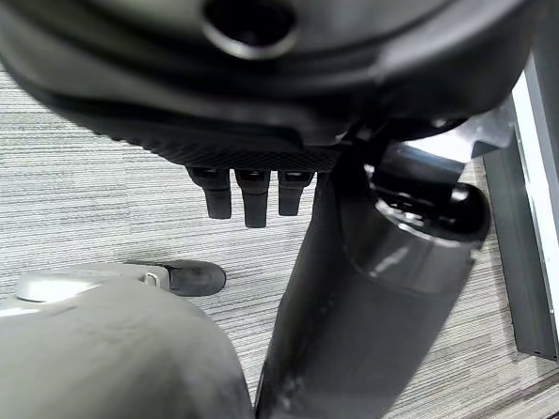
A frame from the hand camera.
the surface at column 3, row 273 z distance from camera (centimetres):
49
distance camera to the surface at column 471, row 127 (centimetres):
6
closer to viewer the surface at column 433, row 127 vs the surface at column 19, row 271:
surface at column 433, row 127
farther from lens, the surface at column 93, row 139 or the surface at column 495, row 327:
surface at column 495, row 327
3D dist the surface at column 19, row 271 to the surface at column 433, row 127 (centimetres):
65
